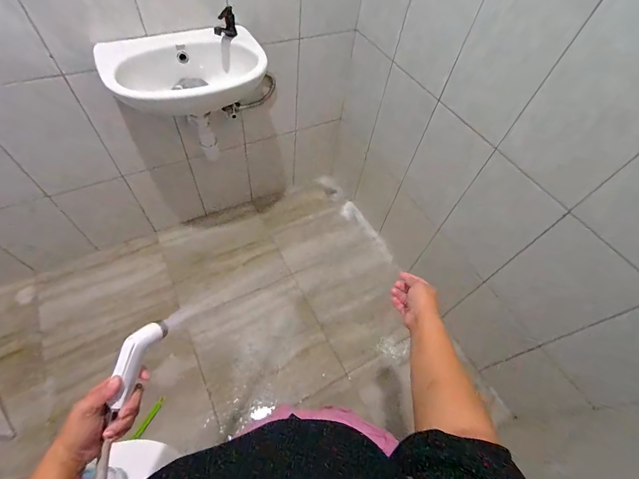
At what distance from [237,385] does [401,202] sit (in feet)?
3.273

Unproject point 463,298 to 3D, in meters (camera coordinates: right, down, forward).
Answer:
(0.557, 0.230, 1.213)

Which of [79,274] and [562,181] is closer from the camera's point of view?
[562,181]

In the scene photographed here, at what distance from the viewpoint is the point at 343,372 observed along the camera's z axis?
1197 millimetres

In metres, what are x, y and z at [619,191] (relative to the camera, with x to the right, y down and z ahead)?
(0.648, -0.105, 0.675)

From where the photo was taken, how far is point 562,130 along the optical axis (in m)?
0.728

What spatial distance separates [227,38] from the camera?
949 mm

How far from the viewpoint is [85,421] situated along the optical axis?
0.379 meters

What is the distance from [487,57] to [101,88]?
1.128m

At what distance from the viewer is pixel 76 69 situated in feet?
2.933

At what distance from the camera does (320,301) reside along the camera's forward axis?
1403 millimetres

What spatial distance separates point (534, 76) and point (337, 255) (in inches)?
40.33

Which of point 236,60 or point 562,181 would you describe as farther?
point 236,60

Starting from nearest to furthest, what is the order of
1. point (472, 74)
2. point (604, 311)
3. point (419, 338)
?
point (419, 338) < point (604, 311) < point (472, 74)

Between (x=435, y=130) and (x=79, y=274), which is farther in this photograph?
(x=79, y=274)

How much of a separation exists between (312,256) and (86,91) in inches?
41.24

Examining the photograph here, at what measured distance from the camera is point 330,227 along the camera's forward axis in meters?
1.639

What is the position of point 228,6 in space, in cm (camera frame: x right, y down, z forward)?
(-26.1, -67.3, 90.3)

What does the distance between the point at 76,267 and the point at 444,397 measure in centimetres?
159.5

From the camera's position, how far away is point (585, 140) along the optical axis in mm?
703

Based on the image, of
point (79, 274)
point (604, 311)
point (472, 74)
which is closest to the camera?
point (604, 311)

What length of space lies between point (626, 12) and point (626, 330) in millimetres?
659

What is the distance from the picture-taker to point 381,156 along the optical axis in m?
1.373
